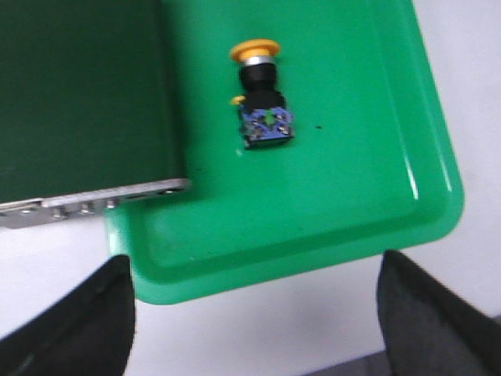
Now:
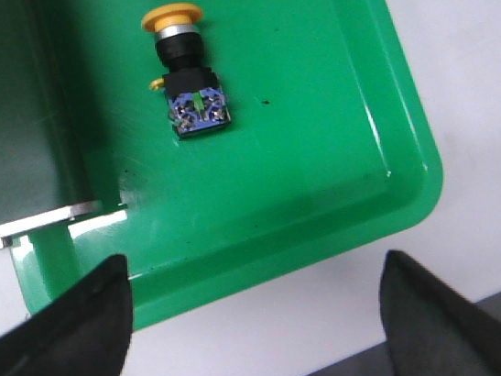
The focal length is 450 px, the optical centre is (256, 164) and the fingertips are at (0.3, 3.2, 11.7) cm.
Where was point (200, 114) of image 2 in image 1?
[270, 127]
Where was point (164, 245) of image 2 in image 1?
[222, 233]
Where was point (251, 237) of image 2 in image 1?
[294, 237]
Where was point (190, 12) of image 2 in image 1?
[270, 47]
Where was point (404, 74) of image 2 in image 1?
[437, 114]
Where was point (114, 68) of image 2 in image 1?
[202, 86]
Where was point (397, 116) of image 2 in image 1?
[428, 149]
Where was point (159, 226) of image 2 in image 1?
[220, 217]
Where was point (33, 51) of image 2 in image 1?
[160, 59]
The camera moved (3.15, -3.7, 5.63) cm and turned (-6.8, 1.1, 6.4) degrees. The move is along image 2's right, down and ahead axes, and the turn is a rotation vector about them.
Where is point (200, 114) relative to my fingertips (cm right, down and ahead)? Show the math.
Same point in image 1: (270, 127)
Lens distortion: small
Without the rotation = (270, 127) rotated by (6.8, -1.1, -6.4) degrees = (254, 72)
Parallax in x = 254 − 200 = 54 px
Pixels from centre = 254 − 256 = -2 px
Depth = (focal length × move right − pixels from centre × move ahead) ÷ parallax = (450 × 3.15 − (-2) × 5.63) ÷ 54 = (1417.5 − (-11.26)) ÷ 54 = 1428.76 ÷ 54 = 26.5 cm
Right of the camera = (x − centre x) × depth ÷ focal length = (200 − 256) × 26.5 ÷ 450 = -3.3 cm
Down from the camera = (y − centre y) × depth ÷ focal length = (114 − 164) × 26.5 ÷ 450 = -2.9 cm
Offset = (right, down, depth) − fingertips = (-3.3, -2.9, 26.5) − (0.3, 3.2, 11.7) = (-3.6, -6.1, 14.8) cm
Between the fingers? no
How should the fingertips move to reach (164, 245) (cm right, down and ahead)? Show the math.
Same point in image 1: (222, 233)
Lens distortion: small
Without the rotation = (222, 233) rotated by (6.8, -1.1, -6.4) degrees = (219, 183)
Parallax in y = 183 − 245 = -62 px
Pixels from centre = 183 − 164 = 19 px
Depth = (focal length × move down − pixels from centre × move ahead) ÷ parallax = (450 × (-3.7) − 19 × 5.63) ÷ (-62) = (-1665 − 106.97) ÷ (-62) = -1771.97 ÷ (-62) = 28.6 cm
Right of the camera = (x − centre x) × depth ÷ focal length = (164 − 256) × 28.6 ÷ 450 = -5.8 cm
Down from the camera = (y − centre y) × depth ÷ focal length = (245 − 164) × 28.6 ÷ 450 = 5.1 cm
Offset = (right, down, depth) − fingertips = (-5.8, 5.1, 28.6) − (0.3, 3.2, 11.7) = (-6.1, 1.9, 16.9) cm
Between the fingers? no
